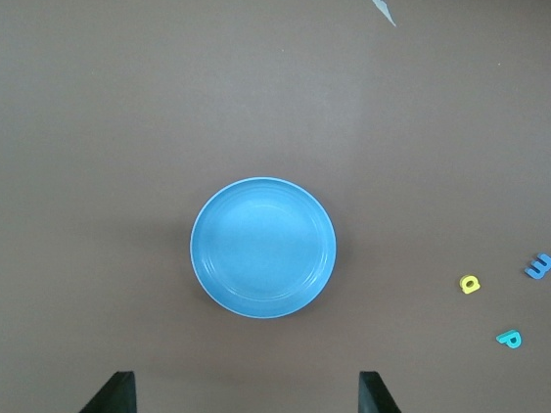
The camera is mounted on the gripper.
In the end effector frame, the vertical misalignment between the approach axis and the blue plate at (262, 247) is 1.4 centimetres up.
The remaining forward travel before the fingers are even with the blue plate at (262, 247) is 37.2 centimetres.
